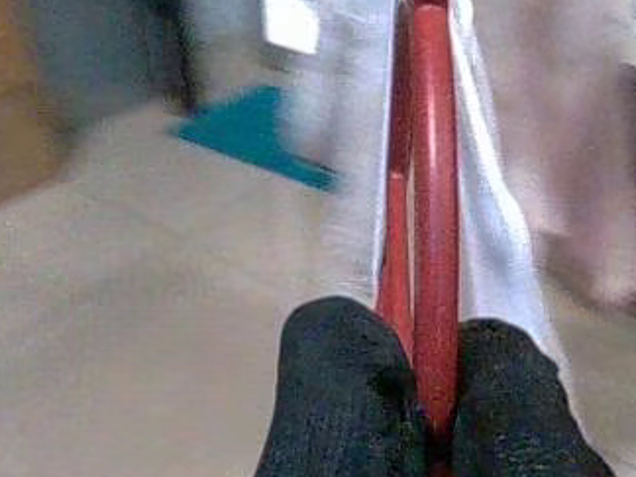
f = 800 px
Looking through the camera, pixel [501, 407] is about 7.4 centimeters away.
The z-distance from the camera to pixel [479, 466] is 6.8 centimeters.
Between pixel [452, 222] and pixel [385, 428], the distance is 2.9 centimeters.
